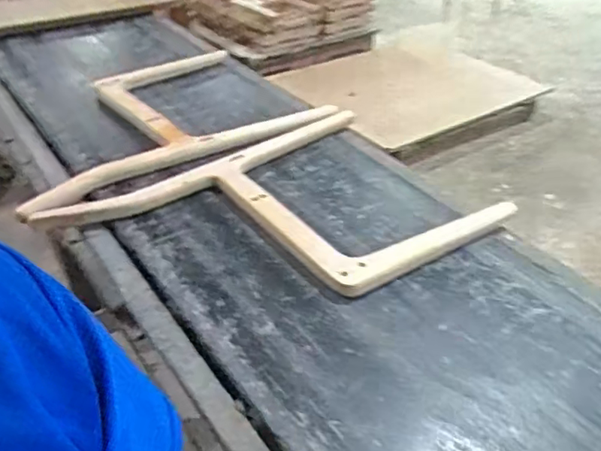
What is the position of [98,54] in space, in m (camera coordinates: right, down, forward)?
(-0.593, -0.501, 1.733)

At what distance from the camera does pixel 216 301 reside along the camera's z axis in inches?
37.48

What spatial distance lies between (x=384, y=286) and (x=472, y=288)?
0.517 ft

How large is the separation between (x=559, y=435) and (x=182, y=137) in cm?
91.4

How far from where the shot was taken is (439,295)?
998mm

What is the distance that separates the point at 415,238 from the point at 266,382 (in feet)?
1.358

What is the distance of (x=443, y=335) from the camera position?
916 mm

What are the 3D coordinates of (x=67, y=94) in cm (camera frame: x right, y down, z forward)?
(-54.5, -30.7, 138.6)

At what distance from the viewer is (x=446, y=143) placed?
2758mm

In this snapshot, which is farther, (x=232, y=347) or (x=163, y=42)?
(x=163, y=42)

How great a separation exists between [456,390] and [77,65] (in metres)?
1.293

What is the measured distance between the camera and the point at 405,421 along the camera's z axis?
0.789 meters

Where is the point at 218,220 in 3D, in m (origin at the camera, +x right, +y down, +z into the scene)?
(-0.154, -0.009, 1.105)

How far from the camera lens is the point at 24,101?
53.41 inches

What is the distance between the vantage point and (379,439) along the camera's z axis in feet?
2.506

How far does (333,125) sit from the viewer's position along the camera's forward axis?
1.382 metres

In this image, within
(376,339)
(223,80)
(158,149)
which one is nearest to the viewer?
(376,339)

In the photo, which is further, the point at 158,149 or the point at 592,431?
the point at 158,149

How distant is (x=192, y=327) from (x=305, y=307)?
18.0 cm

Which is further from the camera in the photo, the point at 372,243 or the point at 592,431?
the point at 372,243

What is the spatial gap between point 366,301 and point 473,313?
17.5cm

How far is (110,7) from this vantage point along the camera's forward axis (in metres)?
1.860

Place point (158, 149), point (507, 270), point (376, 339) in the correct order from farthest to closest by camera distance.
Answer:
point (158, 149) > point (507, 270) > point (376, 339)
